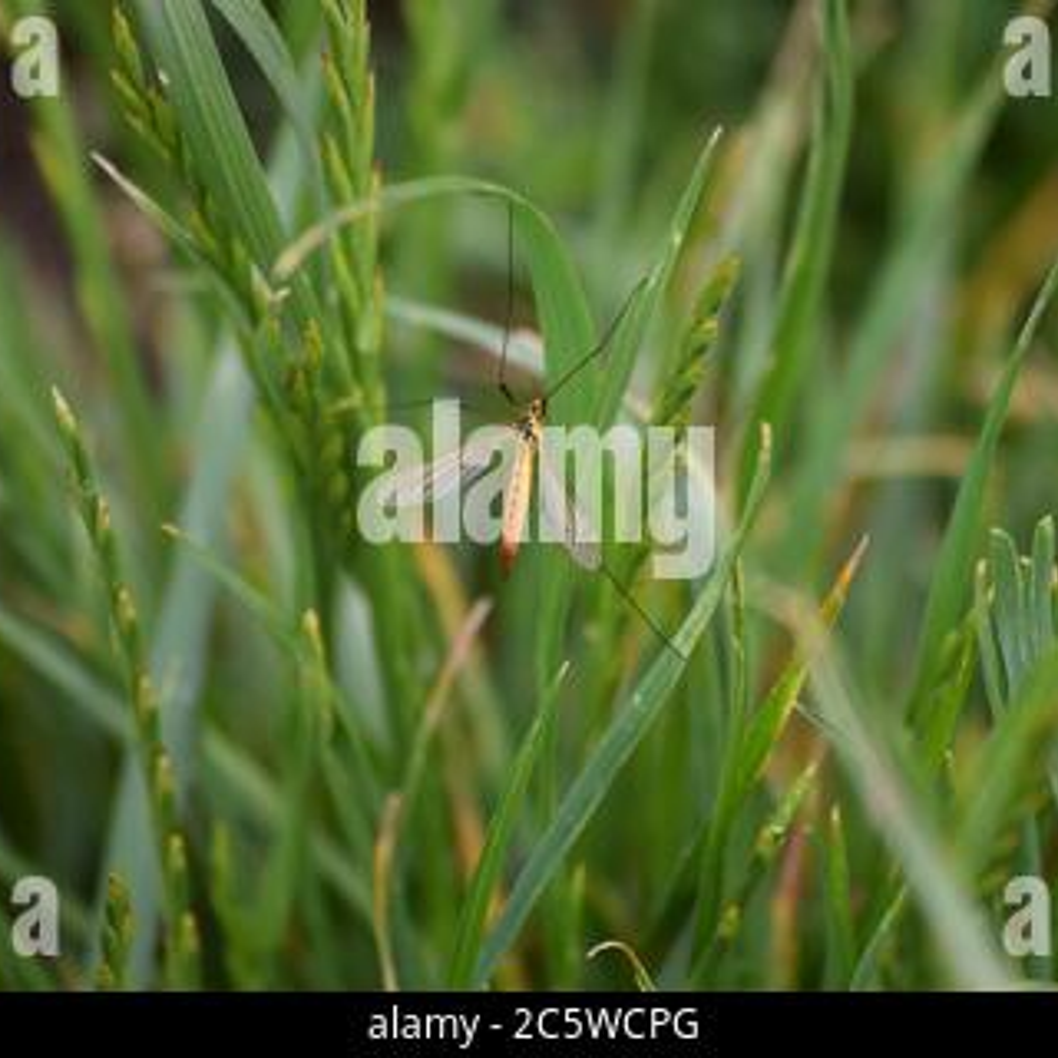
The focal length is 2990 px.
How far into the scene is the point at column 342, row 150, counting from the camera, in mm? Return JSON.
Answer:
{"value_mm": 269}
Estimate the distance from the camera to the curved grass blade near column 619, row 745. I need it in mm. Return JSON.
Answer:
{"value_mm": 268}
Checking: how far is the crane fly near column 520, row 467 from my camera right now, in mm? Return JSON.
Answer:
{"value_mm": 284}
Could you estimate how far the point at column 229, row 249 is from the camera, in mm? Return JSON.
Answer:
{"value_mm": 269}
